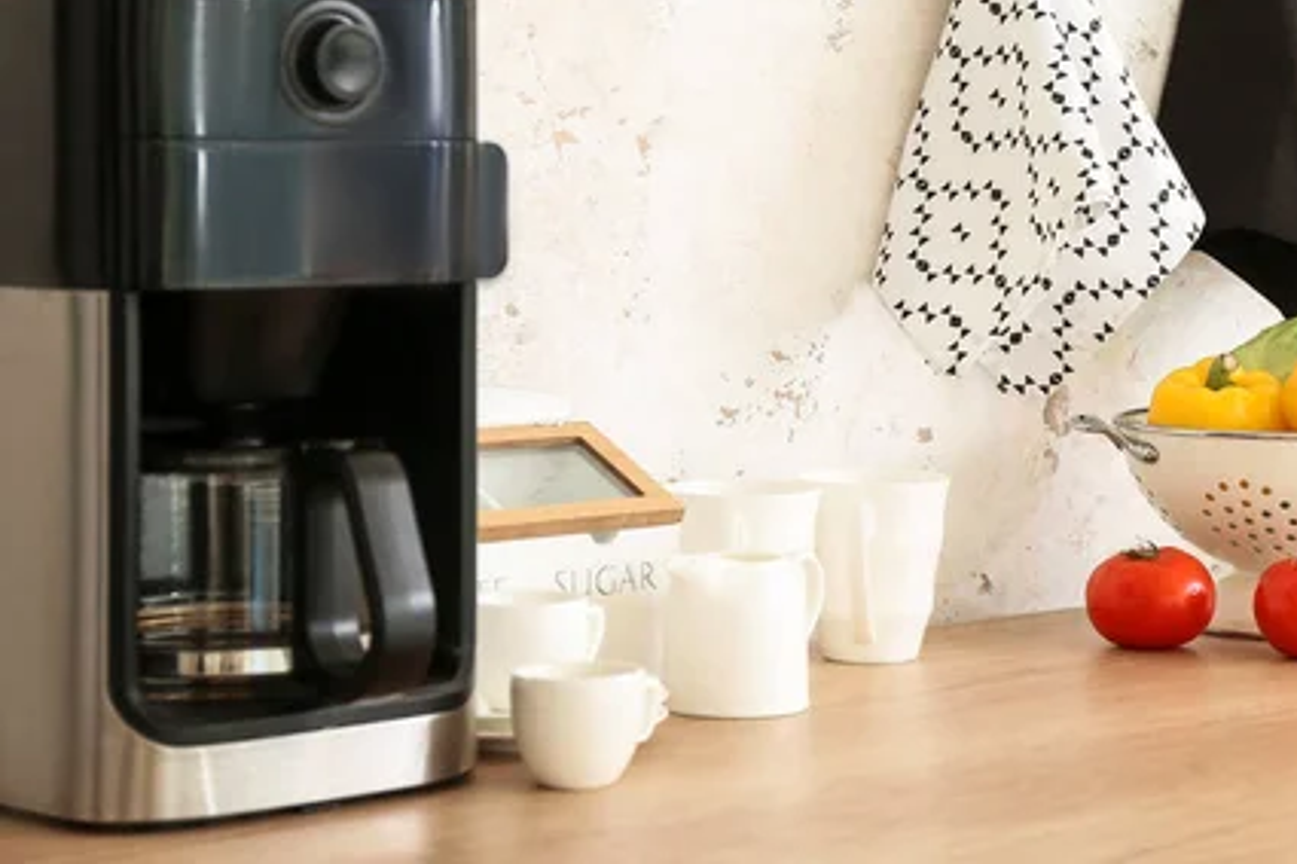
Comparing how far the glass coffee carafe and the black kitchen towel near (1286, 123) are from the camera, the nearer is the glass coffee carafe.
Comparing how far the white ceramic mug near (880, 560) and the spot at pixel (163, 462) are from the camera, the nearer is the spot at pixel (163, 462).
Comparing how far the spot at pixel (157, 633) and the hanging dish towel near (1026, 172) are from the camera, the nearer is the spot at pixel (157, 633).
Comparing how far the spot at pixel (962, 456) and the spot at pixel (13, 569) are from the camera, the nearer is the spot at pixel (13, 569).
The segment joining the black kitchen towel near (1286, 123) and the hanging dish towel near (1026, 172) has a length of 0.8 ft.
